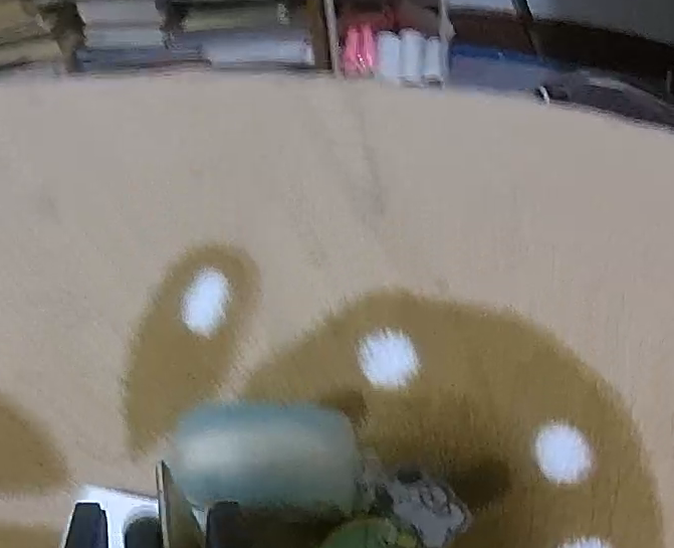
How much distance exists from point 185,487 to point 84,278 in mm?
133

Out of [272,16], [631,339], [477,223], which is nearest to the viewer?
[631,339]

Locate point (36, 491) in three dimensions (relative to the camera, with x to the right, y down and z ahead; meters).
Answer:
(-0.104, 0.077, 0.191)

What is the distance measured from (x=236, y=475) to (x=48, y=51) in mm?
1055

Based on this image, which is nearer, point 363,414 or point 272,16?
point 363,414

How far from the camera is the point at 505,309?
0.242 m

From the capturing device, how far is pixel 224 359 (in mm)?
227

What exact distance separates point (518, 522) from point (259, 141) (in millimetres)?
222

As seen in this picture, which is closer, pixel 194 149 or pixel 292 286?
pixel 292 286

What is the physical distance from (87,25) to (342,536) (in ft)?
3.415

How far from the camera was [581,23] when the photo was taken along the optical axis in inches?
44.96

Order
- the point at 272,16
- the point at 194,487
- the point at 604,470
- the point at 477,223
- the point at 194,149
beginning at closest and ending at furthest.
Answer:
the point at 194,487, the point at 604,470, the point at 477,223, the point at 194,149, the point at 272,16

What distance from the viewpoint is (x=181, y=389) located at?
0.719 ft

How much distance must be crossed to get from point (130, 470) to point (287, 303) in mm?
89

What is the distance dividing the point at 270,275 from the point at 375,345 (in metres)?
0.055

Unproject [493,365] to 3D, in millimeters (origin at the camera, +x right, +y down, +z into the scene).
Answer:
(59, 32, 224)

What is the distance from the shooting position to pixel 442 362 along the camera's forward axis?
0.738ft

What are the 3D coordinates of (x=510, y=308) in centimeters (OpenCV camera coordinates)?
(7.0, 1.2, 24.3)

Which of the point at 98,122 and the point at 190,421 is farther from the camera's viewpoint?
the point at 98,122

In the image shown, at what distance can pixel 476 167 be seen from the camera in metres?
0.305

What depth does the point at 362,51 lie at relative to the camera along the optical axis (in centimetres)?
101.6

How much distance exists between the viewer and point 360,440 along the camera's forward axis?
205 mm

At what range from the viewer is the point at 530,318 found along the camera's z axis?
239 millimetres
